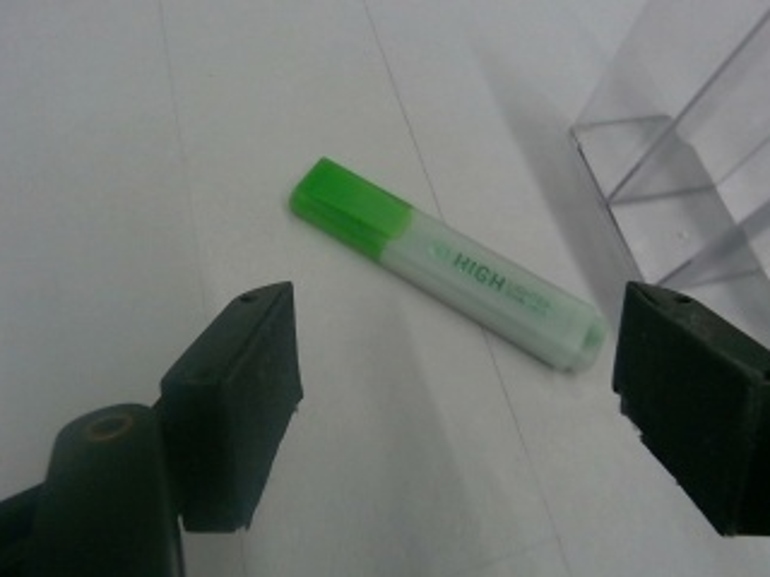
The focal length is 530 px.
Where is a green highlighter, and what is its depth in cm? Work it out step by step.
Position in the image: (448, 268)
Edge pixels: (300, 181), (597, 350)
Apparent span = sqrt((597 - 300)^2 + (350 - 181)^2) = 342 px
Actual span: about 12.0 cm
Depth = focal length * actual span / apparent span = 530 * 12.0 / 342 = 18.6 cm
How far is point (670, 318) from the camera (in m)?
0.084
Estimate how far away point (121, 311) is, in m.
0.172
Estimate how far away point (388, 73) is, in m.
0.230
